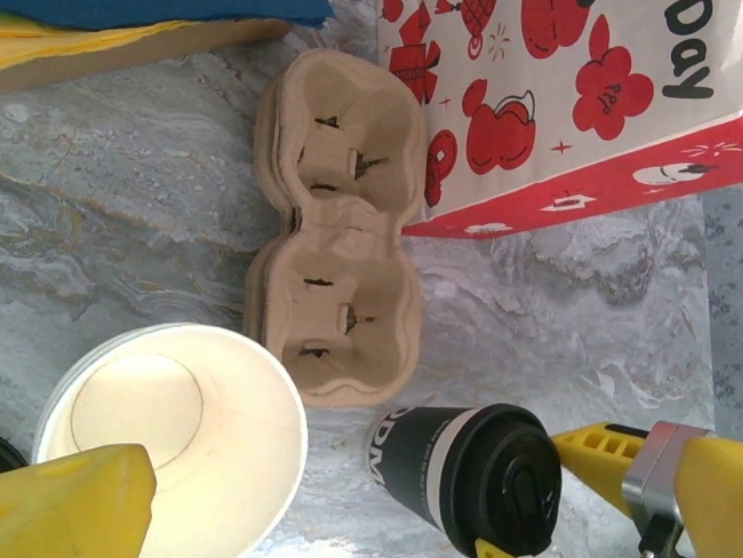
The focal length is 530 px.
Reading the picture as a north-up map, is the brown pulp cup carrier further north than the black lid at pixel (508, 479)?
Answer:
Yes.
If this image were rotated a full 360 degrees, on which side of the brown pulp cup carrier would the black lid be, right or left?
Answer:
Right.
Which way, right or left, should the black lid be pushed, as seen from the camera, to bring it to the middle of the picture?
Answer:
Left.
